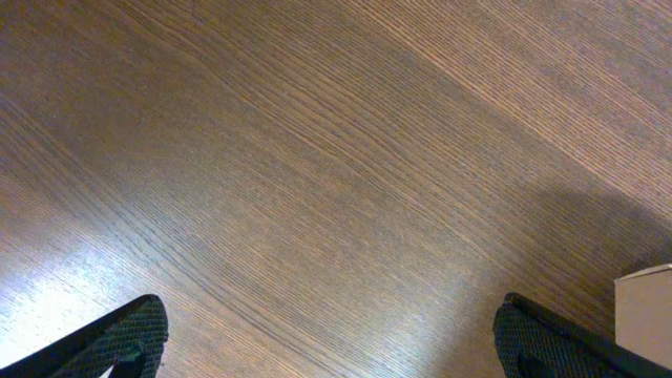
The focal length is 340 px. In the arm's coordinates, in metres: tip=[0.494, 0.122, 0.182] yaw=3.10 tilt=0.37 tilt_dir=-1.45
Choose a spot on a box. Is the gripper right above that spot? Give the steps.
Box: pixel (645, 287)
Where the gripper would land: (350, 208)
Offset right in the picture ≈ 0.214 m
Offset up in the picture ≈ -0.046 m
Picture right, in the arm's axes = (cos(yaw), sin(yaw)) = (cos(3.10), sin(3.10)) = (-0.999, 0.042)
Picture up, in the arm's axes = (-sin(yaw), cos(yaw)) = (-0.042, -0.999)
Move = offset right × picture right + offset up × picture up = 0.214 × (-0.999, 0.042) + (-0.046) × (-0.042, -0.999) = (-0.212, 0.055) m
Target = tip + move = (0.494, 0.122) + (-0.212, 0.055) = (0.282, 0.177) m
Length of the move = √((-0.212)² + 0.055²) = 0.219 m
Lined up (within 0.02 m)? 0.219 ≥ 0.02, so no
